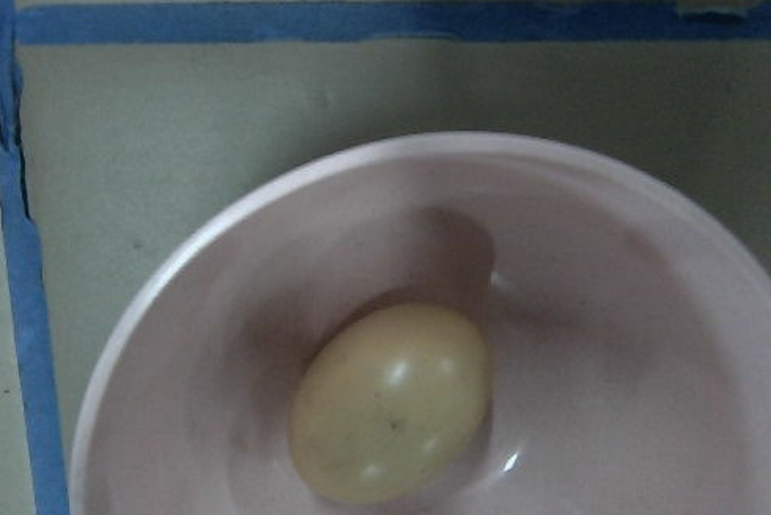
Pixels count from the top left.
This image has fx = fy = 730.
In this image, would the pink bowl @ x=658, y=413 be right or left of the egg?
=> Right
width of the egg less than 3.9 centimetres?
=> No
